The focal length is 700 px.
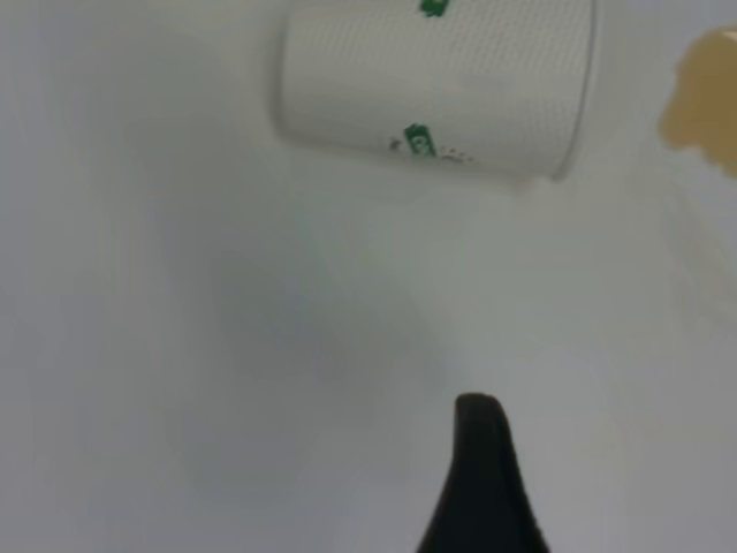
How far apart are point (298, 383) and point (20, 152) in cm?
17.2

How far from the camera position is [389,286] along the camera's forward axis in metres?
0.346

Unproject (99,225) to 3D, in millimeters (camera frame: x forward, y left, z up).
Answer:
(340, 132, 29)

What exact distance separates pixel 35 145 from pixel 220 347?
0.130 m

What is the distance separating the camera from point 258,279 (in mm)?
343

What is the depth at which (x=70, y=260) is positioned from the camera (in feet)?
1.109

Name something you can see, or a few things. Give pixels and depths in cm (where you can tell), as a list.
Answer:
- white table (230, 346): 34.0 cm
- cup (438, 86)
- tea stain (705, 98): 36.0 cm

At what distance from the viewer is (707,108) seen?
360mm

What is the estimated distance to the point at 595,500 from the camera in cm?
34.6

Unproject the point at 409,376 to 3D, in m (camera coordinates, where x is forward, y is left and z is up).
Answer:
(0.344, -0.016, -0.045)

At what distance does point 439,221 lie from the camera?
13.76 inches

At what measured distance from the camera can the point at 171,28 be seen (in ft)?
1.136

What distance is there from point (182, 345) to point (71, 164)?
0.333ft

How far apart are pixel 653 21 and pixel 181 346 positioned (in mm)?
284

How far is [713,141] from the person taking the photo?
0.359 metres
